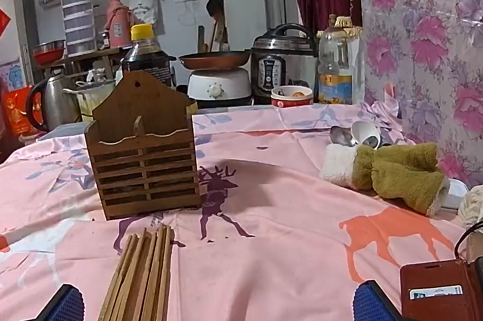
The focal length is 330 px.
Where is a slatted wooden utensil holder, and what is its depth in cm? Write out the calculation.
Position in the image: (140, 145)
Edge pixels: (88, 150), (193, 135)
Size in pixels = sqrt((193 - 88)^2 + (150 - 135)^2) = 106 px
Real size: about 14.3 cm
Depth = focal length * real size / size in pixels = 330 * 14.3 / 106 = 44.5 cm
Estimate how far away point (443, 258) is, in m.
0.307
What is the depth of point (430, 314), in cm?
23.3
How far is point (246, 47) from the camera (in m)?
2.334
